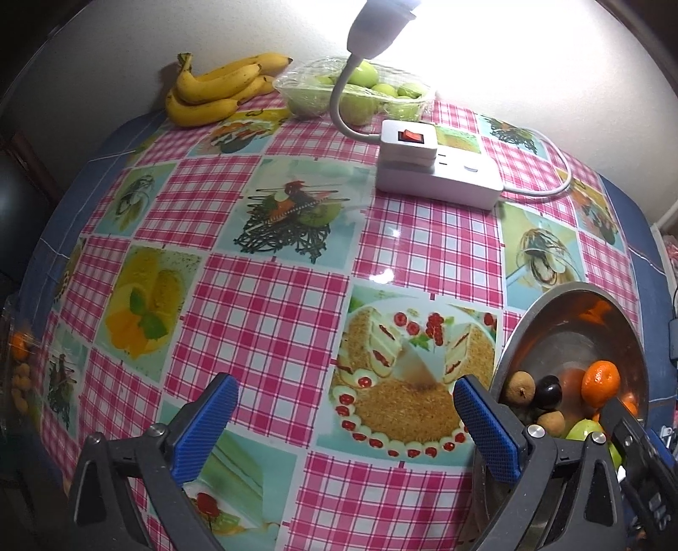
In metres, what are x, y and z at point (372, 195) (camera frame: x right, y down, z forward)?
(0.025, -0.090, 0.214)

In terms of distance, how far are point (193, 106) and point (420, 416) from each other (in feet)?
1.556

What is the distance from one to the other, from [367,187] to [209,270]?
6.07 inches

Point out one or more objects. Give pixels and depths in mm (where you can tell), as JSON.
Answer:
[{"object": "white power strip", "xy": [436, 169], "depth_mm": 188}, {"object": "gooseneck lamp", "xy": [373, 25]}, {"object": "longan", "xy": [519, 388], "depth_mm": 133}, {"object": "bowl", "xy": [571, 296]}]

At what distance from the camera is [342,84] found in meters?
0.142

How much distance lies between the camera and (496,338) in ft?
0.546

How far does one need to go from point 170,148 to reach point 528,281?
1.527 feet

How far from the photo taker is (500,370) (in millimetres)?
128

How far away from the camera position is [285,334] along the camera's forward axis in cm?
17.3

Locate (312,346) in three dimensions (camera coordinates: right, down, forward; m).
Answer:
(-0.021, 0.032, 0.170)

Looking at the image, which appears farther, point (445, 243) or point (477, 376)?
point (445, 243)

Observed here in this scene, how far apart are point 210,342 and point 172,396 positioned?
5.5cm

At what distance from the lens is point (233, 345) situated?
17.1 centimetres

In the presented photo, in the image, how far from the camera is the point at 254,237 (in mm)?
203

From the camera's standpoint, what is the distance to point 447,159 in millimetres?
191

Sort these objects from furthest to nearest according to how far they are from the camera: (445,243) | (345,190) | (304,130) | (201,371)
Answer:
(304,130) > (345,190) > (445,243) > (201,371)

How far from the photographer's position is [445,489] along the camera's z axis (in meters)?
0.130

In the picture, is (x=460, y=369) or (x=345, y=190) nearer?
(x=460, y=369)
